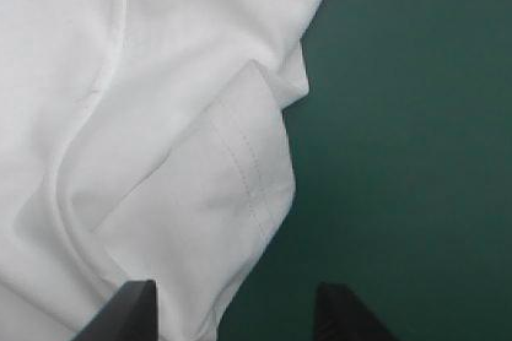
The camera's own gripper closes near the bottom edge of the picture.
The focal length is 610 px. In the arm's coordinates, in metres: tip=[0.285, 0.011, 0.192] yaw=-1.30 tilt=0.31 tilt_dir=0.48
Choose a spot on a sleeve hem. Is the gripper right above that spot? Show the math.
Sleeve hem: at (231, 166)
Spot straight below the gripper: (248, 242)
Error right in the picture ≈ -0.006 m
Error up in the picture ≈ 0.028 m
Picture right, in the arm's axes = (cos(yaw), sin(yaw)) = (cos(-1.30), sin(-1.30)) = (0.267, -0.964)
Picture up, in the arm's axes = (-sin(yaw), cos(yaw)) = (0.964, 0.267)
Move = error right × picture right + error up × picture up = -0.006 × (0.267, -0.964) + 0.028 × (0.964, 0.267) = (0.025, 0.013) m
New position = tip + move = (0.285, 0.011) + (0.025, 0.013) = (0.310, 0.024) m
Length of the move = √(0.025² + 0.013²) = 0.028 m
Lined up (within 0.02 m)? 0.028 ≥ 0.02, so no
